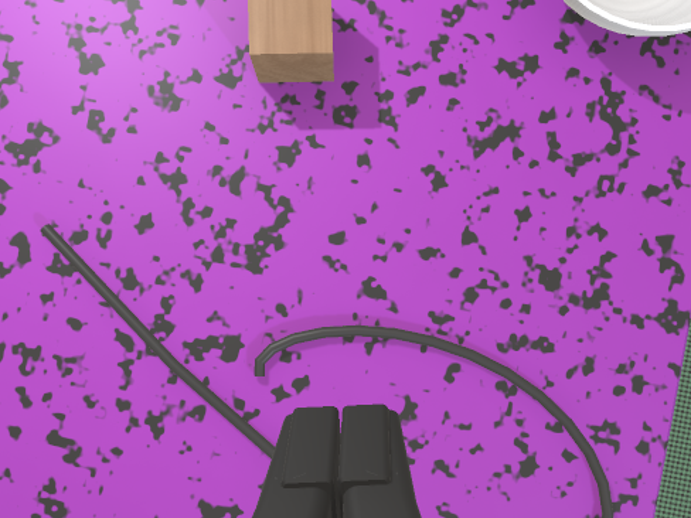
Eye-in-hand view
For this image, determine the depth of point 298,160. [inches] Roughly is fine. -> 16 inches.
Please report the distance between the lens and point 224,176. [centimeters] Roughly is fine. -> 40 centimeters.
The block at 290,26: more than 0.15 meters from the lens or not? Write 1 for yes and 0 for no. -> 1
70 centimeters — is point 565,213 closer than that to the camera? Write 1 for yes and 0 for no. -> 1
